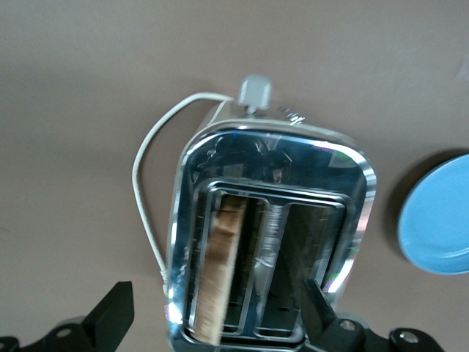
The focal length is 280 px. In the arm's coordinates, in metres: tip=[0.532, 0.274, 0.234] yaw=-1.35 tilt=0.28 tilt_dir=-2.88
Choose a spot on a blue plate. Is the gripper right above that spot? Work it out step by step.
Blue plate: pixel (434, 220)
Going straight down, the gripper lands at: (221, 248)
Error right in the picture ≈ 0.313 m
Error up in the picture ≈ -0.100 m, after correcting for the viewing angle (in raw pixels, the point is above the landing spot)
Picture right, in the arm's axes = (cos(yaw), sin(yaw)) = (cos(-1.35), sin(-1.35)) = (0.219, -0.976)
Picture up, in the arm's axes = (-sin(yaw), cos(yaw)) = (0.976, 0.219)
Move = error right × picture right + error up × picture up = 0.313 × (0.219, -0.976) + (-0.100) × (0.976, 0.219) = (-0.029, -0.327) m
Target = tip + move = (0.532, 0.274) + (-0.029, -0.327) = (0.503, -0.053) m
Length of the move = √((-0.029)² + (-0.327)²) = 0.328 m
Lined up (within 0.02 m)? 0.328 ≥ 0.02, so no
